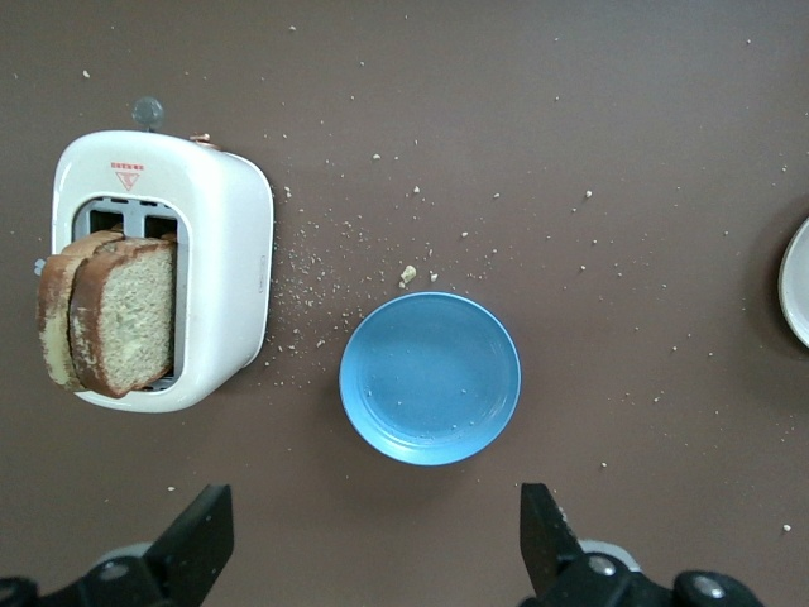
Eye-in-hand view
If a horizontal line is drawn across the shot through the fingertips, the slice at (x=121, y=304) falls above it.
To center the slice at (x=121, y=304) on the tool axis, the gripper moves 184 mm left and 51 mm up.
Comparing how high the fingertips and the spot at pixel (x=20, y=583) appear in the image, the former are higher.
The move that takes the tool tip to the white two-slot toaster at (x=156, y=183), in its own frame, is 178 mm left, 138 mm up and 211 mm forward.
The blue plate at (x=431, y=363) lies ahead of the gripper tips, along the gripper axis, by 387 mm.
